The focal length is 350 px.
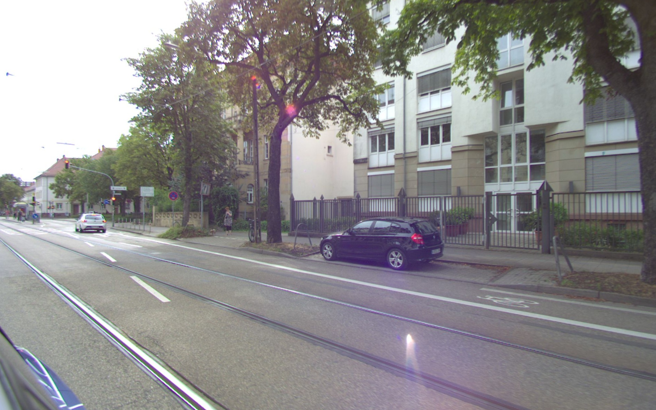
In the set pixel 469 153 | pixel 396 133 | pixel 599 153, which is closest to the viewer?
pixel 599 153

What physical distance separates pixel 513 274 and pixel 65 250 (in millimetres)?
16659

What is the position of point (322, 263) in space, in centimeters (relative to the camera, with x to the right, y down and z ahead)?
(-19, 189, 1156)

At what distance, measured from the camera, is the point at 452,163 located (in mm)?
19655

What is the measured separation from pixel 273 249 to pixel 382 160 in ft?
38.4

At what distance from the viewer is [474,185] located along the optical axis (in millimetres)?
19011

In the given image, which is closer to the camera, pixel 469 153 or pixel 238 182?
pixel 469 153

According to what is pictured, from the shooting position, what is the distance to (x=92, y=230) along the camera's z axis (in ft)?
83.2

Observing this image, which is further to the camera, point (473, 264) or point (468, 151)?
point (468, 151)

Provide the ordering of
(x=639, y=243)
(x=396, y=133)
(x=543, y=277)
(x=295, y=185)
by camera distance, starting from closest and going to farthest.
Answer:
(x=543, y=277), (x=639, y=243), (x=396, y=133), (x=295, y=185)

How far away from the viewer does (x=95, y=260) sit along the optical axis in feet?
36.7

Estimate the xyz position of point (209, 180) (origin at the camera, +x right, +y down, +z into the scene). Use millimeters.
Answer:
(-9844, -1999, 28521)

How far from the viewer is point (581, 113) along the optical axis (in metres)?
15.6

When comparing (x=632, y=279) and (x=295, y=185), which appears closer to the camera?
(x=632, y=279)

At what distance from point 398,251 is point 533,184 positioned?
38.6ft

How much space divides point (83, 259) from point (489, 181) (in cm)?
1985

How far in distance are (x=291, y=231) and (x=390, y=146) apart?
959cm

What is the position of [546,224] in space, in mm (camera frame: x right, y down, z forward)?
(7103, 614, 11398)

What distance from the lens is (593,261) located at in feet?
33.2

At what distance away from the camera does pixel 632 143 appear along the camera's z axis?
14.5 meters

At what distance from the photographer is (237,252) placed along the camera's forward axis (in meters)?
14.9

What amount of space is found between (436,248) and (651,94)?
529 cm

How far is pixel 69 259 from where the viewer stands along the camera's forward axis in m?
11.5
